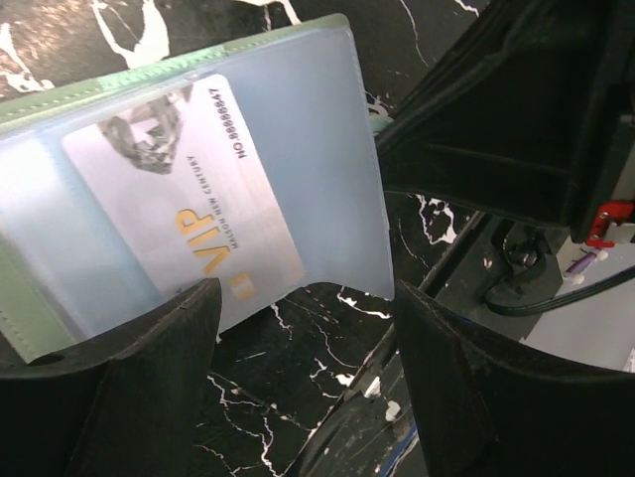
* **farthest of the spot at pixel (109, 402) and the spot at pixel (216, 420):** The spot at pixel (216, 420).
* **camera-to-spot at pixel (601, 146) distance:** 101 millimetres.
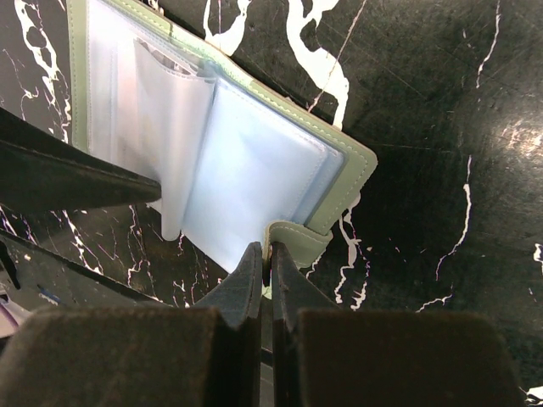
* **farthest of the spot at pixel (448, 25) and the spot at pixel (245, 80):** The spot at pixel (245, 80).
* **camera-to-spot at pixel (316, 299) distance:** 85 millimetres.
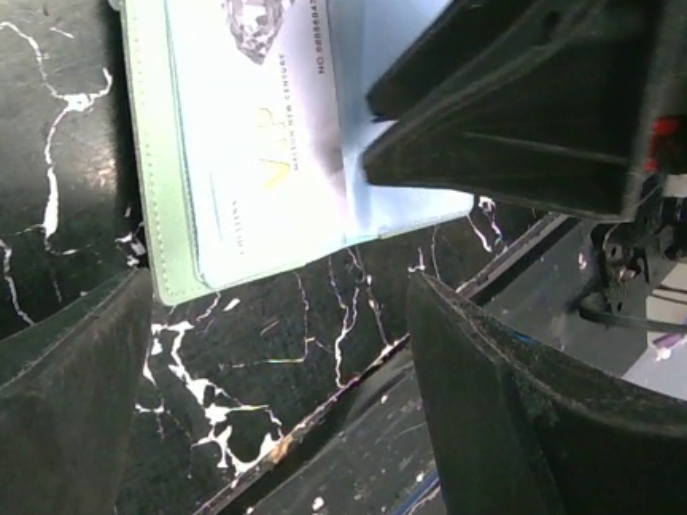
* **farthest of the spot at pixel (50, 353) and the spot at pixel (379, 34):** The spot at pixel (379, 34).
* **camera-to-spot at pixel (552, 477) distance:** 75 millimetres.
